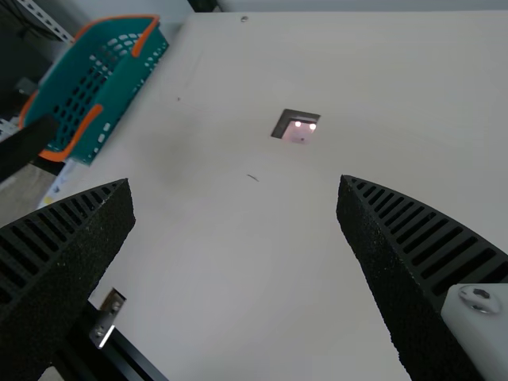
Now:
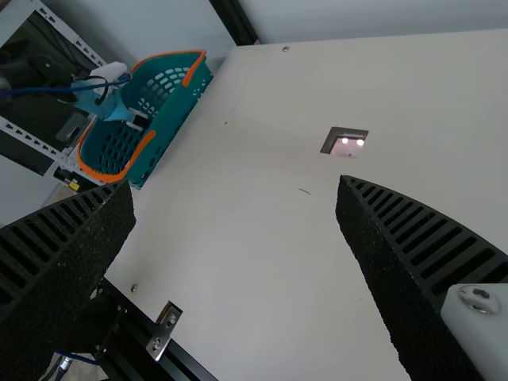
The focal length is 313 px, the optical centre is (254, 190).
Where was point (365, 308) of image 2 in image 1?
[303, 300]
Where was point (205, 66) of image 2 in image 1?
[159, 33]
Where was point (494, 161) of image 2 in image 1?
[438, 154]
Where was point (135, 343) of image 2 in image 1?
[80, 330]
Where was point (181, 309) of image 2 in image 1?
[124, 297]
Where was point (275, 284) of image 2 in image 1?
[218, 274]
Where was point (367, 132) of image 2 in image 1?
[318, 116]
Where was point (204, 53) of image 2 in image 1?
[157, 19]
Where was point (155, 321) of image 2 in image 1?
[98, 307]
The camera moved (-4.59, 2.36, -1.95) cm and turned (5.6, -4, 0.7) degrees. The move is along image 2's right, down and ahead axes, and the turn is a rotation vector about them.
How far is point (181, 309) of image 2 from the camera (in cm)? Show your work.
Same point in image 1: (124, 297)
Lens distortion: small
Corrected for the turn = (124, 297) rotated by (-5.6, 4, -0.7) degrees = (146, 331)
Parallax in x = 146 - 181 = -35 px
Pixels from centre = 146 - 254 = -108 px
Depth = (focal length * move right - pixels from centre * move ahead) / parallax = (313 * (-4.59) - (-108) * (-1.95)) / (-35) = (-1436.67 - 210.6) / (-35) = -1647.27 / (-35) = 47.1 cm
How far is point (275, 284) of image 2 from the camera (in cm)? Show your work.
Same point in image 1: (218, 274)
Lens distortion: small
Corrected for the turn = (218, 274) rotated by (-5.6, 4, -0.7) degrees = (240, 308)
Parallax in x = 240 - 275 = -35 px
Pixels from centre = 240 - 254 = -14 px
Depth = (focal length * move right - pixels from centre * move ahead) / parallax = (313 * (-4.59) - (-14) * (-1.95)) / (-35) = (-1436.67 - 27.3) / (-35) = -1463.97 / (-35) = 41.8 cm
